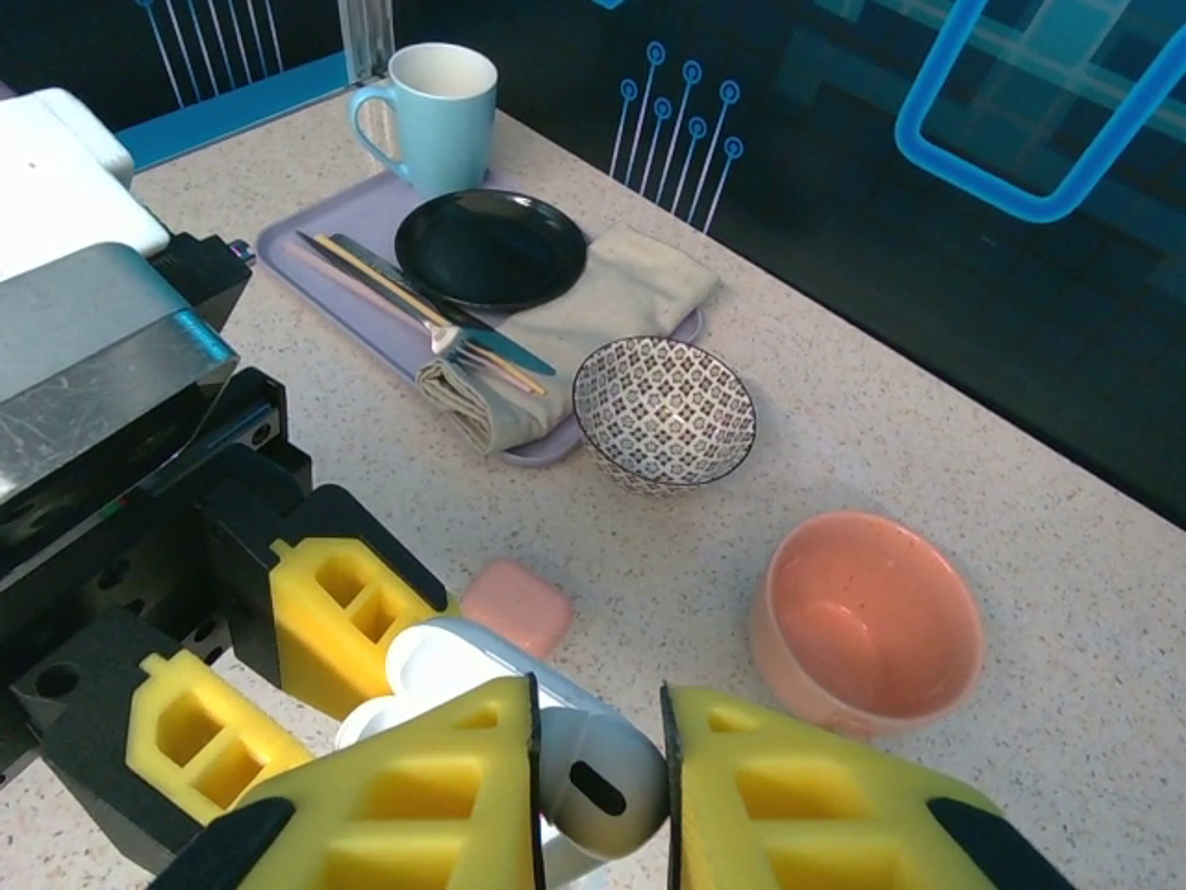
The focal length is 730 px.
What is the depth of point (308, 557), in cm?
15.2
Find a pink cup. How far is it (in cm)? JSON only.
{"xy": [866, 635], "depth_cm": 43.8}
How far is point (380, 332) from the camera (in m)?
0.528
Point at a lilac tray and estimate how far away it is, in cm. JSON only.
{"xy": [367, 212], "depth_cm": 60.4}
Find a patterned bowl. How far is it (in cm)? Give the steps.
Pixel: (664, 412)
Edges: (629, 340), (701, 484)
Size in pixels = √((701 - 629)² + (484 - 340)²) = 161 px
Physical size ≈ 10.7 cm
Depth = focal length · physical size / size in pixels = 730 · 10.7 / 161 = 48.5 cm
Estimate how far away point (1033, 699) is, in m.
0.440
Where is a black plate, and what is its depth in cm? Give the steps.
Pixel: (484, 249)
Edges: (397, 235), (584, 264)
Size in pixels = √((584 - 397)² + (264 - 235)²) = 189 px
Physical size ≈ 14.8 cm
Depth = focal length · physical size / size in pixels = 730 · 14.8 / 189 = 57.2 cm
